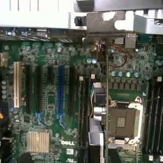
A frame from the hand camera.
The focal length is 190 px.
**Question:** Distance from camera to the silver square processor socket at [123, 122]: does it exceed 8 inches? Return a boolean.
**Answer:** True

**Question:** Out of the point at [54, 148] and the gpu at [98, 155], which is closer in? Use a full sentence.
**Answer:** Of the point at [54, 148] and the gpu at [98, 155], nearest the camera position is the gpu at [98, 155].

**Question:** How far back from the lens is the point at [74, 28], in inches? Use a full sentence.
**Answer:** From where the picture was taken, the point at [74, 28] is about 7.7 inches away.

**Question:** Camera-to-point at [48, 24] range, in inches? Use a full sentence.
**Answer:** Measured from the camera, the point at [48, 24] is 7.6 inches away.

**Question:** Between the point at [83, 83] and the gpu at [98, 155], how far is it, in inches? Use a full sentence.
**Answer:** From the gpu at [98, 155] to the point at [83, 83] it is 9.0 inches.

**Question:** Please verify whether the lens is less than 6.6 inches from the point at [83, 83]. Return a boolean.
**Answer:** False

